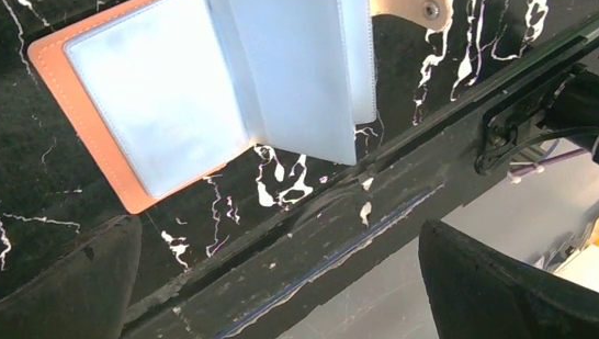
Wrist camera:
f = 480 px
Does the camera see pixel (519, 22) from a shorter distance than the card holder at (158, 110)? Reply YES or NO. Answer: NO
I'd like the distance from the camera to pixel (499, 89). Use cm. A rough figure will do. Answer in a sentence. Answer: Pixel (499, 89) appears at a camera distance of 40cm.
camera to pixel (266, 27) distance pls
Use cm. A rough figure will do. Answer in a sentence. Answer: The camera sees pixel (266, 27) at a depth of 21cm.
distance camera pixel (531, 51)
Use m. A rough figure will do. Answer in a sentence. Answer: Pixel (531, 51) has a depth from the camera of 0.40m.
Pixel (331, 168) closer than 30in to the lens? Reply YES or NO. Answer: YES
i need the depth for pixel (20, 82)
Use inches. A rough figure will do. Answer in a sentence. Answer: Seen from the camera, pixel (20, 82) lies at a depth of 7in.
